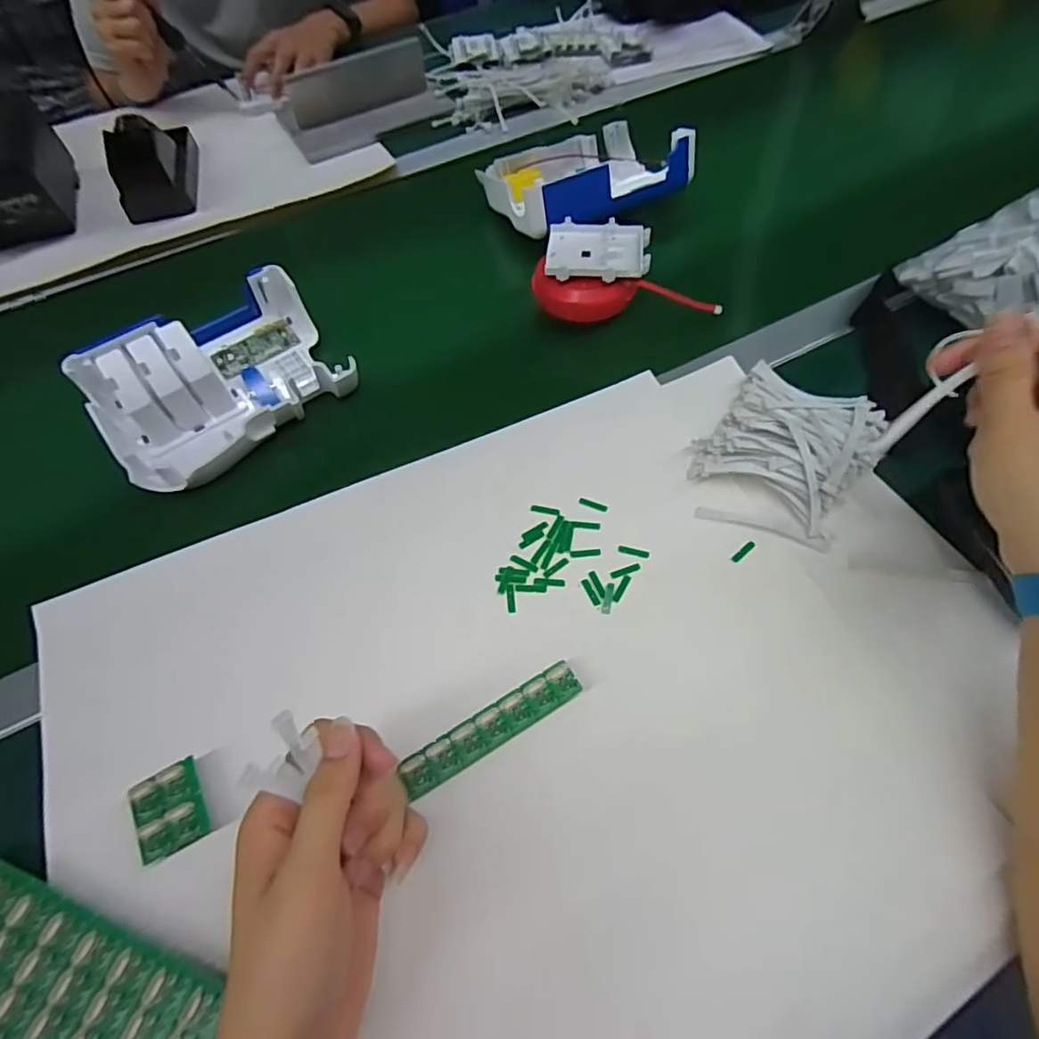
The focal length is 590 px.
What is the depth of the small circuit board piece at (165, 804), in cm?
32.5
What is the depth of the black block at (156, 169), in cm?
65.3
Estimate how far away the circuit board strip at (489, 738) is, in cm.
33.7
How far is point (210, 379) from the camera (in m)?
0.44
